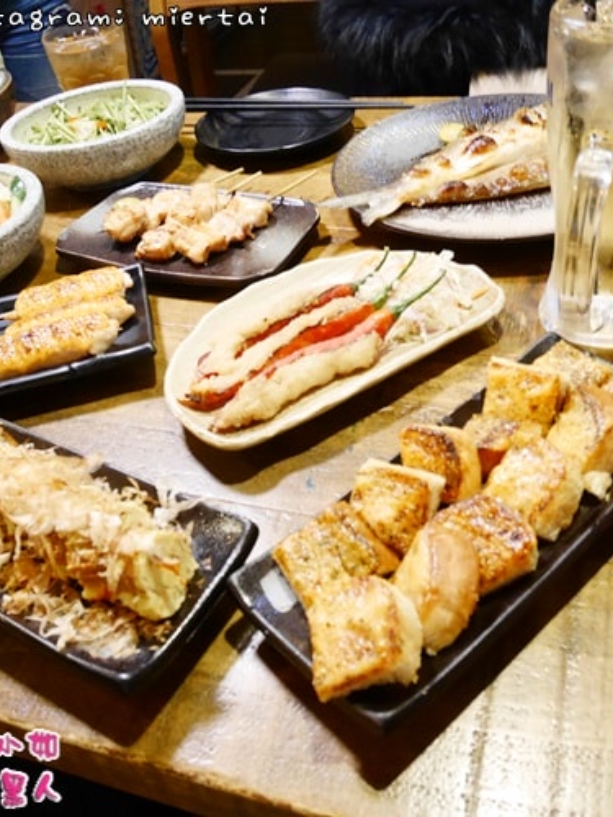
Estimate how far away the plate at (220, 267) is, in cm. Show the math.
Opposite edges: (60, 233), (300, 259)
Physical size: about 19.8 cm
Size in pixels = sqrt((300 - 60)^2 + (259 - 233)^2) = 241 px
Focal length: about 750 px
Depth = focal length * physical size / size in pixels = 750 * 19.8 / 241 = 61.6 cm
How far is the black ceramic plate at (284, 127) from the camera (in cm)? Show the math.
Opposite edges: (195, 133), (353, 115)
Physical size: about 16.4 cm
Size in pixels = sqrt((353 - 195)^2 + (133 - 115)^2) = 159 px
Depth = focal length * physical size / size in pixels = 750 * 16.4 / 159 = 77.4 cm
